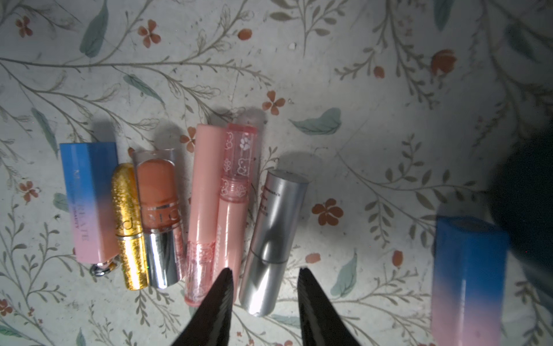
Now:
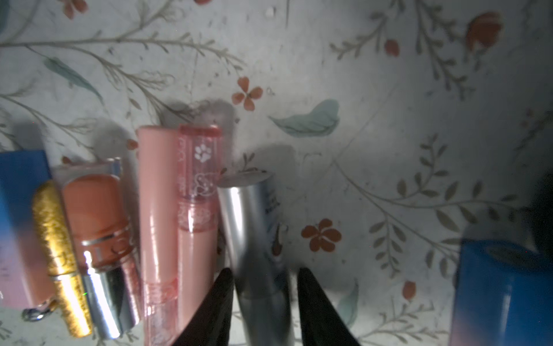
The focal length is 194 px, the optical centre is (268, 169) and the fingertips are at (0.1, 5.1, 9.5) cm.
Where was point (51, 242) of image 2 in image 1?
[123, 209]
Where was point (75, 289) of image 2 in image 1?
[135, 249]
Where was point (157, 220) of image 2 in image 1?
[204, 193]
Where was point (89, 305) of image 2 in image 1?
[145, 262]
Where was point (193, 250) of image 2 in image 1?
[231, 217]
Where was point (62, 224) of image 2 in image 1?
[132, 196]
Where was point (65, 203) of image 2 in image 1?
[138, 178]
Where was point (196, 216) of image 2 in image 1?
[236, 190]
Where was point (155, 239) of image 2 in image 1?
[202, 208]
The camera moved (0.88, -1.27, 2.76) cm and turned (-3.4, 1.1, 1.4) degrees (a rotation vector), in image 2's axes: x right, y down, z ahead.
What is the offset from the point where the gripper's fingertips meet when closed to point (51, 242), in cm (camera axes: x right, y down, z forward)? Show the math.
Same point in image 1: (123, 209)
Lens distortion: small
With the camera's turn undone = (123, 209) rotated by (3.4, -1.1, -1.4) degrees = (120, 201)
Disparity in x = 120 − 51 = 69 px
Pixels from centre = 120 − 268 = -148 px
Depth = (focal length × move right − pixels from centre × move ahead) ÷ disparity = (194 × 0.88 − (-148) × 2.76) ÷ 69 = (170.72 − (-408.48)) ÷ 69 = 579.2 ÷ 69 = 8.4 cm
Right of the camera ≈ -9.4 cm
Down from the camera ≈ 3.0 cm
From the fingertips = (right, down, depth) − fingertips = (-9.4, 3.0, 8.4) − (0.1, 5.1, 9.5) = (-9.5, -2.1, -1.1) cm
Would the fingertips close on that exact spot? no
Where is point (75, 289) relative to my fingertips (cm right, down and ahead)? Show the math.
Same point in image 1: (135, 249)
Lens distortion: small
With the camera's turn undone = (135, 249) rotated by (3.4, -1.1, -1.4) degrees = (134, 240)
Disparity in x = 134 − 75 = 59 px
Pixels from centre = 134 − 268 = -134 px
Depth = (focal length × move right − pixels from centre × move ahead) ÷ disparity = (194 × 0.88 − (-134) × 2.76) ÷ 59 = (170.72 − (-369.84)) ÷ 59 = 540.56 ÷ 59 = 9.2 cm
Right of the camera ≈ -9.1 cm
Down from the camera ≈ 5.3 cm
From the fingertips = (right, down, depth) − fingertips = (-9.1, 5.3, 9.2) − (0.1, 5.1, 9.5) = (-9.2, 0.2, -0.3) cm
Would the fingertips close on that exact spot? no
